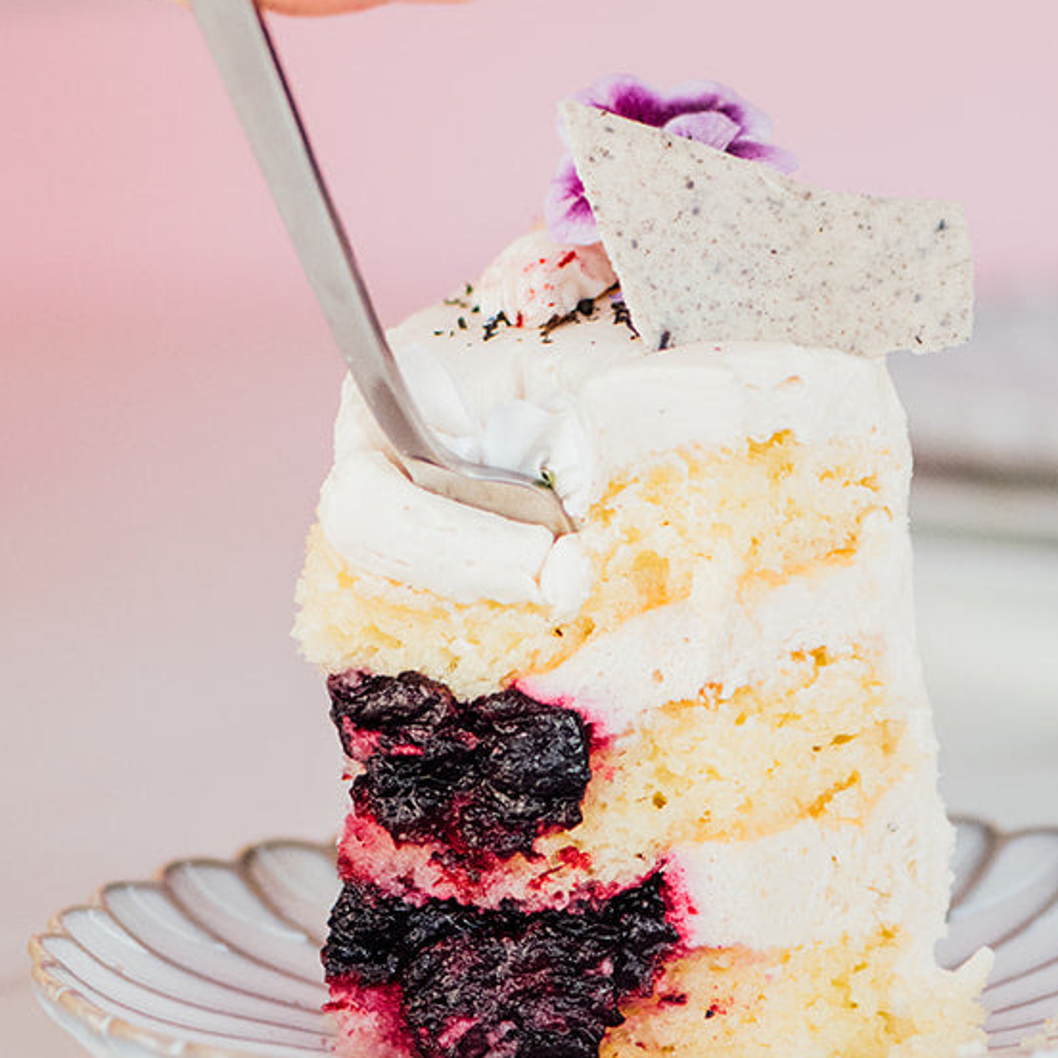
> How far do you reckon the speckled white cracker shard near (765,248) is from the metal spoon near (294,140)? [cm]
Approx. 8.6 centimetres
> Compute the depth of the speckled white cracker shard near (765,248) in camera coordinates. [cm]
Approx. 70.2 centimetres
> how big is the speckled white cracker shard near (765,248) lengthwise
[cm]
Approx. 5.9 centimetres
